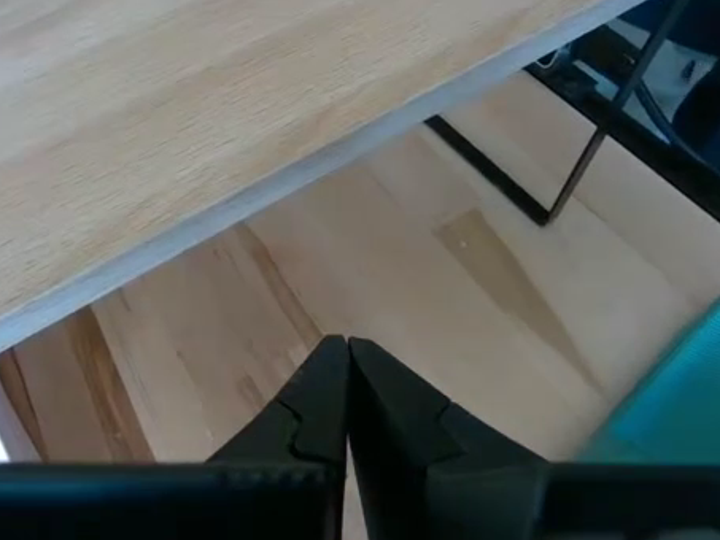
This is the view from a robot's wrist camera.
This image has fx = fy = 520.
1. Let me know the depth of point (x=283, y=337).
Point (x=283, y=337) sits about 0.262 metres away.
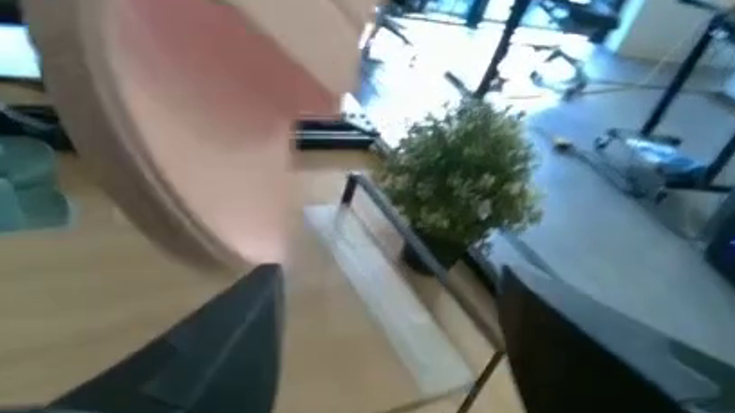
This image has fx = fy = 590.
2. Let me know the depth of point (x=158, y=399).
Point (x=158, y=399) sits about 0.059 metres away.
